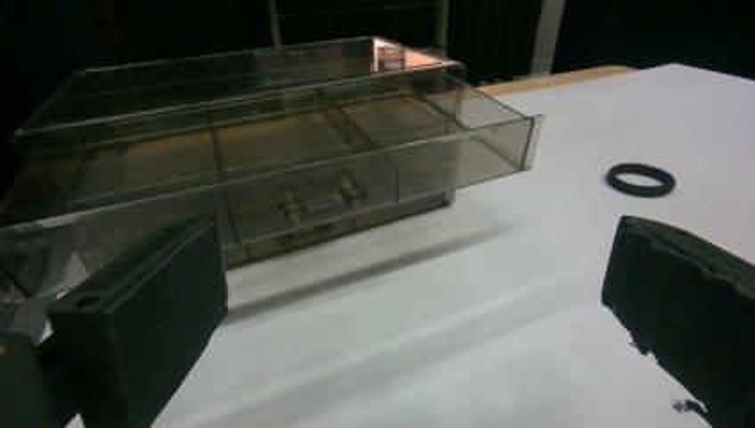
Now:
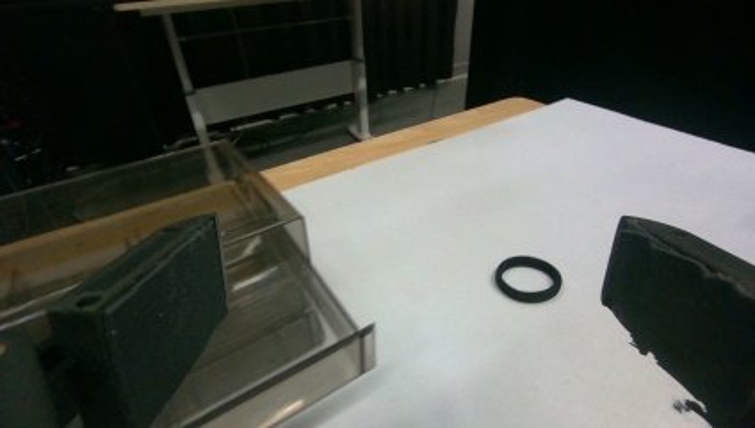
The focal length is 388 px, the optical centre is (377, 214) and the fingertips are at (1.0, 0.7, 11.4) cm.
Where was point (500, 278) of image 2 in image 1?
[612, 177]
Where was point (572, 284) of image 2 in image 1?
[685, 187]
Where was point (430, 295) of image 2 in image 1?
[543, 184]
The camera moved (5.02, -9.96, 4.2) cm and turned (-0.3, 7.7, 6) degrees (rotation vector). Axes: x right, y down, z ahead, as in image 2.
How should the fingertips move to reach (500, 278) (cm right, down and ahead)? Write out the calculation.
In image 1: (612, 177)
Lens distortion: small
With the camera's turn undone = (612, 177) rotated by (0.3, -7.7, -6) degrees = (541, 157)
Parallax in y = 157 - 278 = -121 px
Pixels from centre = 157 - 214 = -57 px
Depth = (focal length * move down - pixels from centre * move ahead) / parallax = (388 * (-9.96) - (-57) * 4.2) / (-121) = (-3864.48 - (-239.4)) / (-121) = -3625.08 / (-121) = 30.0 cm
Right of the camera = (x - centre x) * depth / focal length = (500 - 377) * 30.0 / 388 = 9.5 cm
Down from the camera = (y - centre y) * depth / focal length = (278 - 214) * 30.0 / 388 = 4.9 cm
Offset = (right, down, depth) - fingertips = (9.5, 4.9, 30.0) - (1.0, 0.7, 11.4) = (8.5, 4.2, 18.6) cm
Between the fingers? no
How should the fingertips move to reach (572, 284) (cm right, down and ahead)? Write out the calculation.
In image 1: (685, 187)
Lens distortion: small
With the camera's turn undone = (685, 187) rotated by (0.3, -7.7, -6) degrees = (604, 161)
Parallax in y = 161 - 284 = -123 px
Pixels from centre = 161 - 214 = -53 px
Depth = (focal length * move down - pixels from centre * move ahead) / parallax = (388 * (-9.96) - (-53) * 4.2) / (-123) = (-3864.48 - (-222.6)) / (-123) = -3641.88 / (-123) = 29.6 cm
Right of the camera = (x - centre x) * depth / focal length = (572 - 377) * 29.6 / 388 = 14.9 cm
Down from the camera = (y - centre y) * depth / focal length = (284 - 214) * 29.6 / 388 = 5.3 cm
Offset = (right, down, depth) - fingertips = (14.9, 5.3, 29.6) - (1.0, 0.7, 11.4) = (13.9, 4.6, 18.2) cm
Between the fingers? no
